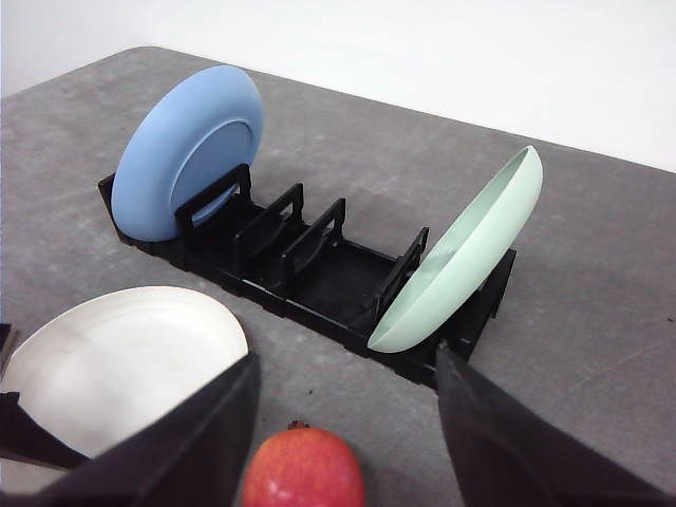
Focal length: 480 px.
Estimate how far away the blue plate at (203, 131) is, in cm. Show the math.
Actual size ≈ 17.9 cm
Opposite edges: (115, 219), (254, 84)
Apparent size = √((254 − 115)² + (219 − 84)²) = 194 px
Depth = focal length × actual size / apparent size = 480 × 17.9 / 194 = 44.3 cm
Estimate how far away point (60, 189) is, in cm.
61.3
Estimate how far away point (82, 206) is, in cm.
58.7
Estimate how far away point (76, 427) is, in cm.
37.6
